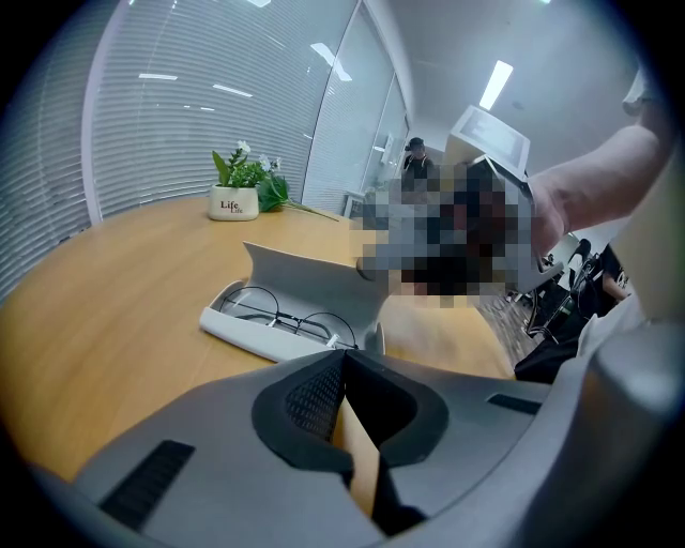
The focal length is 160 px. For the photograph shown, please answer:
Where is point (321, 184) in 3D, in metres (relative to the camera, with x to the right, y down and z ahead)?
(-0.191, -0.763, 1.273)

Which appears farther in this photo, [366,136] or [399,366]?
[366,136]

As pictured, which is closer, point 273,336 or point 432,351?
point 273,336

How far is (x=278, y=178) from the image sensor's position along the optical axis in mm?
480

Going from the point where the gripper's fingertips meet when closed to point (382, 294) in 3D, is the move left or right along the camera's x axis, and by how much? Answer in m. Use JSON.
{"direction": "right", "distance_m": 0.030}

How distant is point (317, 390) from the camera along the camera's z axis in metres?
0.072

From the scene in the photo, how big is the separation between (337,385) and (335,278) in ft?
0.310

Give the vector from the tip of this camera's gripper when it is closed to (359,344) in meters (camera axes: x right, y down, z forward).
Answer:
(0.007, 0.017, 0.041)

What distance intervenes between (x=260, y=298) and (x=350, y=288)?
0.319 feet

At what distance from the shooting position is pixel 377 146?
1.872 meters

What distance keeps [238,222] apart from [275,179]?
23.7 cm

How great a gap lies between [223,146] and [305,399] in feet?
2.934

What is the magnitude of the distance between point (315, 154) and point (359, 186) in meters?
1.039

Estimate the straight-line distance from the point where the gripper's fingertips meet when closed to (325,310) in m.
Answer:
0.065

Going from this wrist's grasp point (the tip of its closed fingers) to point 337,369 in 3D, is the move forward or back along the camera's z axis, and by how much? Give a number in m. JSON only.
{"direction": "back", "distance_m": 0.020}

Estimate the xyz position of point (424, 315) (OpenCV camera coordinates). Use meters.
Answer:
(0.122, 0.064, 0.226)

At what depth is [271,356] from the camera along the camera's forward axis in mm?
116

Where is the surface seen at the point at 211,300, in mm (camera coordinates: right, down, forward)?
(-146, 30, 147)

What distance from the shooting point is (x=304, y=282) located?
0.534ft

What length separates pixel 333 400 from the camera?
8.3 cm

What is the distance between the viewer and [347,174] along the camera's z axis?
5.150 ft

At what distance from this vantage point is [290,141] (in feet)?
2.585

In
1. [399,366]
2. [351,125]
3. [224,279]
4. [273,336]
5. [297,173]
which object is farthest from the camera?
[351,125]

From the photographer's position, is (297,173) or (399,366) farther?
(297,173)

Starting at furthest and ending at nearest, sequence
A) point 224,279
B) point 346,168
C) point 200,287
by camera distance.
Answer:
point 346,168
point 224,279
point 200,287

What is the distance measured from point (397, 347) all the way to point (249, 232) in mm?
337

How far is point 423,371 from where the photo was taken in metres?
0.070
